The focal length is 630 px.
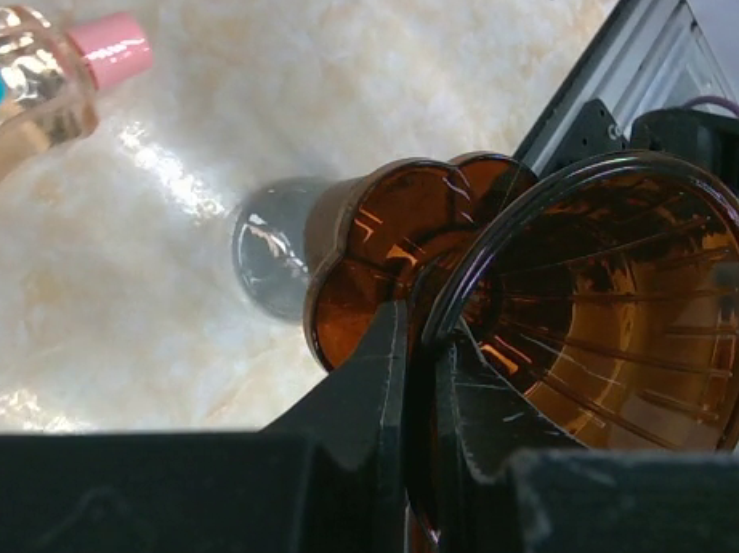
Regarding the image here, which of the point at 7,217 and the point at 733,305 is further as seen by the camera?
the point at 7,217

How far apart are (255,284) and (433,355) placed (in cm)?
27.3

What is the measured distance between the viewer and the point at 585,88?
54.5 centimetres

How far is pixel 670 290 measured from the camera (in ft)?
0.56

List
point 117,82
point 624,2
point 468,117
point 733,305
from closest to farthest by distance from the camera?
point 733,305
point 117,82
point 468,117
point 624,2

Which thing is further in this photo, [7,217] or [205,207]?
[205,207]

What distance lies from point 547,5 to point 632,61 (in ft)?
0.41

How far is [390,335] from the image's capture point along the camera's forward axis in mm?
122

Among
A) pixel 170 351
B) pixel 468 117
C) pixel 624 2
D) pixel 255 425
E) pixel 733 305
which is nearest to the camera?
pixel 733 305

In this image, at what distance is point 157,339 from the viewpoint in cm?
34.6

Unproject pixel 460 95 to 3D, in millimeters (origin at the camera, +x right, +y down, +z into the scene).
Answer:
(70, -138, 467)

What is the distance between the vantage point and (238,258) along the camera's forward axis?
0.37 metres

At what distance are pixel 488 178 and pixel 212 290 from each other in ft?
0.73

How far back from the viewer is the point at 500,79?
0.49m

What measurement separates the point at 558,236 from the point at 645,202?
0.099ft

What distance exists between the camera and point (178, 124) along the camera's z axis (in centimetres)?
35.1

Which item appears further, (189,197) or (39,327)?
(189,197)

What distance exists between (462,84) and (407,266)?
33.4cm

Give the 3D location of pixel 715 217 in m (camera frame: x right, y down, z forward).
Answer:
(0.086, -0.015, 0.149)

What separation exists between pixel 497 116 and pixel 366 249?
354mm

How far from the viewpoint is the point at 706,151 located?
398 mm

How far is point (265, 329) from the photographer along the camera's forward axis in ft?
1.25

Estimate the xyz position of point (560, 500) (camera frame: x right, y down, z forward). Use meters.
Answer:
(0.010, 0.011, 0.032)
